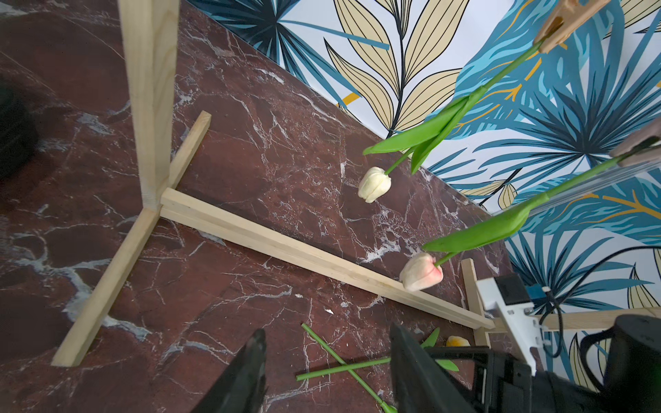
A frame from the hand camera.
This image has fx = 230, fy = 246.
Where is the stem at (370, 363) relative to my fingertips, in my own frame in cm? 5.7 right / 24.1 down / 13.2 forward
